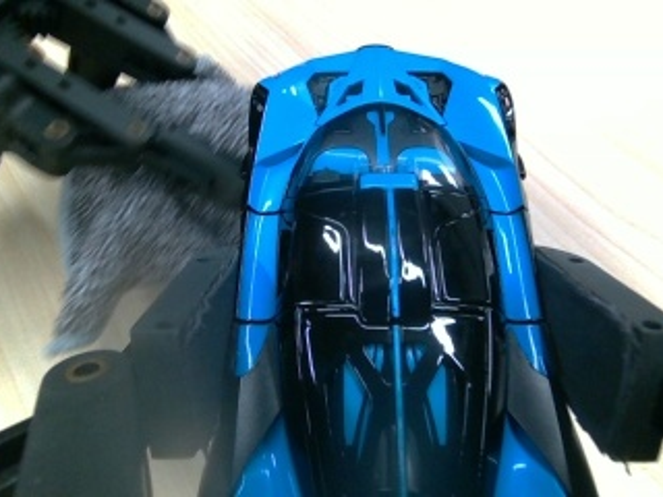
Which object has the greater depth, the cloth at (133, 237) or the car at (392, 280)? The cloth.
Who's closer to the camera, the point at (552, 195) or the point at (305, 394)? The point at (305, 394).
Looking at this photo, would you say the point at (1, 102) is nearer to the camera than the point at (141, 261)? Yes.
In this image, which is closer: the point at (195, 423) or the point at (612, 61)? The point at (195, 423).
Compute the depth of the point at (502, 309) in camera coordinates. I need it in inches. 3.1 inches.
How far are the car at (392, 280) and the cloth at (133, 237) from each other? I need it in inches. 4.5 inches.
